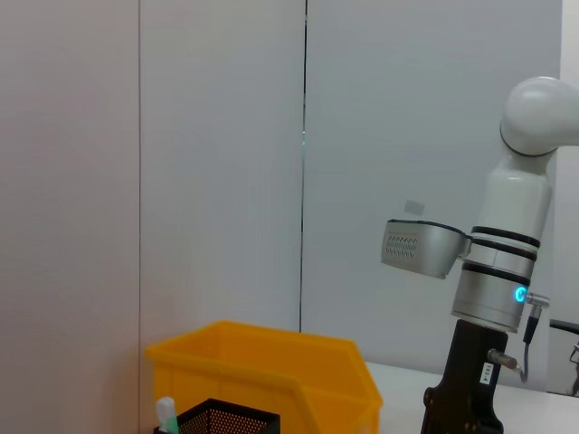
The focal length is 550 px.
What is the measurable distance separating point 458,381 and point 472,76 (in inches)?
21.32

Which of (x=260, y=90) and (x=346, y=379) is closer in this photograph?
(x=346, y=379)

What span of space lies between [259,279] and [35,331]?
15.75 inches

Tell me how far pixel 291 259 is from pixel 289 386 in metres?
0.476

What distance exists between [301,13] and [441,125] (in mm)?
316

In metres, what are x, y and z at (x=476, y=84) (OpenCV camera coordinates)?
(0.300, -0.210, 0.864)

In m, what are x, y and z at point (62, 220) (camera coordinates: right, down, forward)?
(-0.213, 0.001, 0.538)

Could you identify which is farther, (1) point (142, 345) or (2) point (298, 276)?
(2) point (298, 276)

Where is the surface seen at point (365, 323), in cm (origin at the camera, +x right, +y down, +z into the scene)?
(14.1, 18.0, 95.1)

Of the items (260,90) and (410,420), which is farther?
(260,90)

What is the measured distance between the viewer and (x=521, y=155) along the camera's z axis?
50.7cm

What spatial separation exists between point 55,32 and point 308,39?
535 millimetres

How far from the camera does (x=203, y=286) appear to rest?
739 millimetres

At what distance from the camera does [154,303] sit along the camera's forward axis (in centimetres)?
65.5

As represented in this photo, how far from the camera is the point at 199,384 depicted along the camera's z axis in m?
0.551

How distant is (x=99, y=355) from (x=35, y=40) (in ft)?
1.044

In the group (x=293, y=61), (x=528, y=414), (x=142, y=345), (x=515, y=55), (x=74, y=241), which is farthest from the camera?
(x=293, y=61)

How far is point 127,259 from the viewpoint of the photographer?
0.614m

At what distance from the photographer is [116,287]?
60.1 cm

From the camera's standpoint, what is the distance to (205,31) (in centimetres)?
73.0

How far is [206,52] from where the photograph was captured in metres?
0.733

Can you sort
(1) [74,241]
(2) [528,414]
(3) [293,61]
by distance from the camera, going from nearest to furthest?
1. (1) [74,241]
2. (2) [528,414]
3. (3) [293,61]

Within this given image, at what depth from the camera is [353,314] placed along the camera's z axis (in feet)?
3.144
